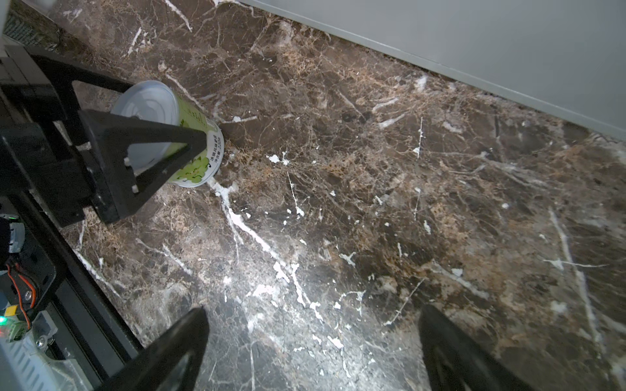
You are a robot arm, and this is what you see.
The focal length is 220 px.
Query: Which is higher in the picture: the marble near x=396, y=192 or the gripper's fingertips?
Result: the marble near x=396, y=192
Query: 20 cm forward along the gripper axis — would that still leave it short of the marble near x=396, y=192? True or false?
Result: false
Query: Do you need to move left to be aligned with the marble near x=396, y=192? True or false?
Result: false
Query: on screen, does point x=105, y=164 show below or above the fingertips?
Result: above
